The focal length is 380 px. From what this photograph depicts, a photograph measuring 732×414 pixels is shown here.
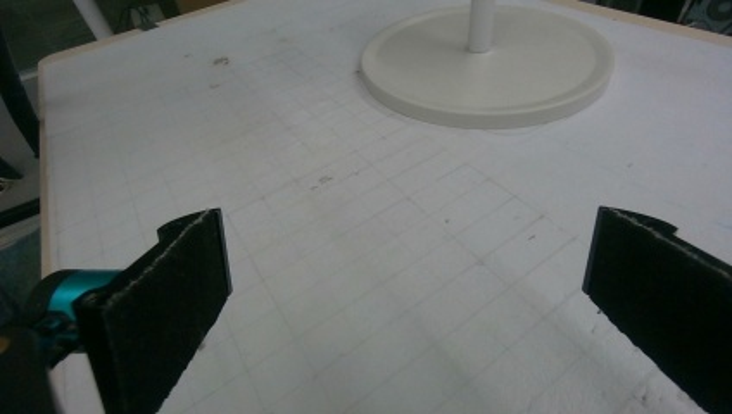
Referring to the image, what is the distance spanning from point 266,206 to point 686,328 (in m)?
0.205

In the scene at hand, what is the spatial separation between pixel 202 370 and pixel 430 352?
0.098 meters

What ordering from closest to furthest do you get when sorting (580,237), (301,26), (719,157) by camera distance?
1. (580,237)
2. (719,157)
3. (301,26)

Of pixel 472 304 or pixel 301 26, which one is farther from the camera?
pixel 301 26

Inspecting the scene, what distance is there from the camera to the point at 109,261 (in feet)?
0.697

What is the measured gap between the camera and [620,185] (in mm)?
211

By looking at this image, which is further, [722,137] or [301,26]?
[301,26]

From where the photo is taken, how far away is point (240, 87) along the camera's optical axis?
34.8 cm

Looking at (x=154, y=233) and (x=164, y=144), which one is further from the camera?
(x=164, y=144)

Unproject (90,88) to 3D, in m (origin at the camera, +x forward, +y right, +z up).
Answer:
(0.382, -0.282, 0.121)

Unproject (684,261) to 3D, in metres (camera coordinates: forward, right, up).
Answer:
(0.062, 0.054, -0.009)

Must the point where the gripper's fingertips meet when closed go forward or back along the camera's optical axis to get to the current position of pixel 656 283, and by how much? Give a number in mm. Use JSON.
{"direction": "back", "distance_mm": 45}

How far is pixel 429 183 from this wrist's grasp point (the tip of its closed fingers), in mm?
122

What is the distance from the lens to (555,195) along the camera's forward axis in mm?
211

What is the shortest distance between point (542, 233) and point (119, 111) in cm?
36.4

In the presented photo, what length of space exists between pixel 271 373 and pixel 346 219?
0.090 meters

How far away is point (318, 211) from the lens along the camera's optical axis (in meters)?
0.223

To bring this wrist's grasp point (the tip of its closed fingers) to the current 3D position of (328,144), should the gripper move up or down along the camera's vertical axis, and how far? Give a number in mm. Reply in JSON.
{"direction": "up", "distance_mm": 51}

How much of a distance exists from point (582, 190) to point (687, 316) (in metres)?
0.167

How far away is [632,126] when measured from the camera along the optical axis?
0.809 ft

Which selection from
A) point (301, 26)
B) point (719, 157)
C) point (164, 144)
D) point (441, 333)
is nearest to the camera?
point (441, 333)

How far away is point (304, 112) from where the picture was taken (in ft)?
0.994

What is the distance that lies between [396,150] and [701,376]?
0.684ft

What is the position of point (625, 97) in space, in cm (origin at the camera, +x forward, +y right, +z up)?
(27.0, 18.9, 7.9)

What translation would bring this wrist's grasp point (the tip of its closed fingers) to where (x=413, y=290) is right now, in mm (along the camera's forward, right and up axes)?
(66, 14, -33)

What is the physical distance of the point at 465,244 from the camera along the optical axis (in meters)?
0.195

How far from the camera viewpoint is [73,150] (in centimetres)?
30.1
